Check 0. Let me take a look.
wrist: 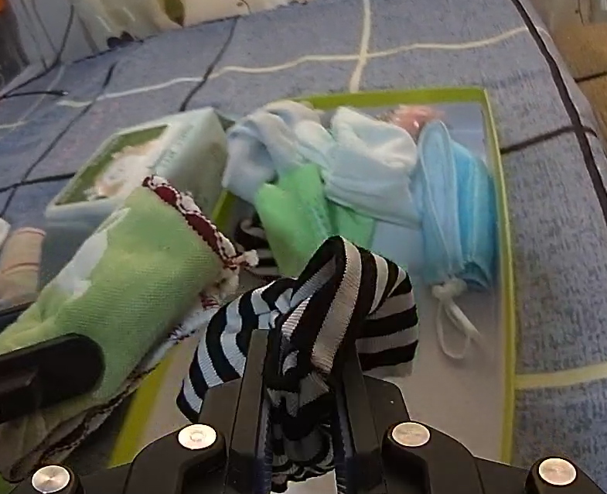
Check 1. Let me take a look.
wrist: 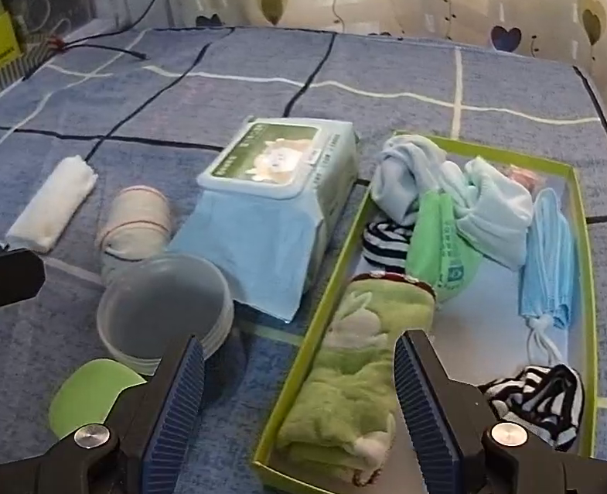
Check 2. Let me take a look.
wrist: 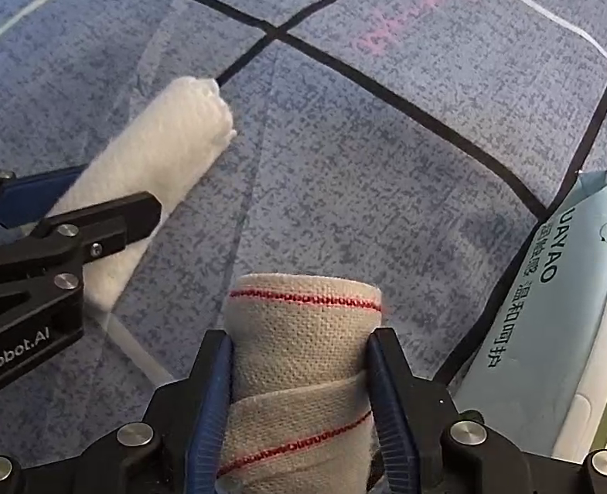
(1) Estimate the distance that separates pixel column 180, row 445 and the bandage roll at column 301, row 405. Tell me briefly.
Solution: About 1.5 in, straight-line.
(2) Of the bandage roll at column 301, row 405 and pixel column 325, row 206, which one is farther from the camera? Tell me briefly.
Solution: Looks like pixel column 325, row 206.
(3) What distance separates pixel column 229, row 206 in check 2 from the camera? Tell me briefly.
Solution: 7.6 in, roughly.
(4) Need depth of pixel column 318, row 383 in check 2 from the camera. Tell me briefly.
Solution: 4.4 in from the camera.
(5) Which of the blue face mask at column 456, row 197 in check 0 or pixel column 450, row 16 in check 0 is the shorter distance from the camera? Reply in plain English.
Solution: The blue face mask at column 456, row 197 in check 0, it seems.
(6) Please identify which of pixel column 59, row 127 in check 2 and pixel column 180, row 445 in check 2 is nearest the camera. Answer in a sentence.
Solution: Pretty sure it's pixel column 180, row 445 in check 2.
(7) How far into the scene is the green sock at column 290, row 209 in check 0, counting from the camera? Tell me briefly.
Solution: 9.4 in or so.
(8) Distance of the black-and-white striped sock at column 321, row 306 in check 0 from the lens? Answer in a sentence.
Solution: I'd say 3.9 in.
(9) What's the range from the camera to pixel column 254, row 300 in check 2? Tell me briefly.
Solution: 4.8 in.
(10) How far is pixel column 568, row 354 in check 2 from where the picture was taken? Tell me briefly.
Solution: About 4.5 in from the camera.
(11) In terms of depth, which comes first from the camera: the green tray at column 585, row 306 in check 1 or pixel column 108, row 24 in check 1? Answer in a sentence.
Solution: The closer one is the green tray at column 585, row 306 in check 1.
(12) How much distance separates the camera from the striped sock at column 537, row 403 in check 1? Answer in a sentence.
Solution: It's 7.6 in away.
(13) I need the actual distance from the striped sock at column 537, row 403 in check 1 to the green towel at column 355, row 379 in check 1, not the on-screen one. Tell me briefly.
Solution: Close to 3.5 in.
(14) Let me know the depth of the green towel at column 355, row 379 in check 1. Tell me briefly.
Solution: 8.6 in or so.
